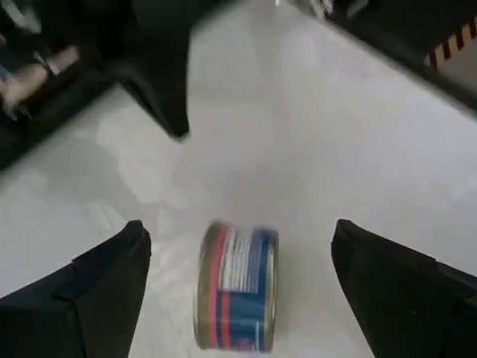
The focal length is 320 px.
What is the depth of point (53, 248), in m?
0.315
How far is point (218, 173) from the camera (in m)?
0.299
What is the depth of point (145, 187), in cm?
31.4
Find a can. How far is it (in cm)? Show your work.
Location: (235, 296)
Endpoints: (198, 284), (276, 289)
Size in pixels = √((276 − 198)² + (289 − 284)²) = 78 px
Physical size ≈ 4.4 cm
Depth = focal length × physical size ÷ size in pixels = 320 × 4.4 ÷ 78 = 18.1 cm
